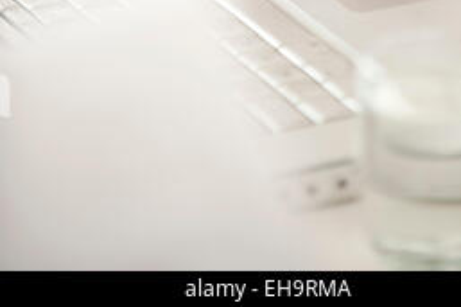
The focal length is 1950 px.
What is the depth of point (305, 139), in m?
0.73
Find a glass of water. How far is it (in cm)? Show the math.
Position in the image: (434, 148)
Edge pixels: (433, 29), (436, 268)
Apparent size = sqrt((436 - 433)^2 + (268 - 29)^2) = 239 px
Physical size ≈ 8.4 cm
Distance from the camera = focal length * physical size / apparent size = 1950 * 8.4 / 239 = 68.5 cm
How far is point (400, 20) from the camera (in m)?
0.81
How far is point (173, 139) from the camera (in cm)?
74.3
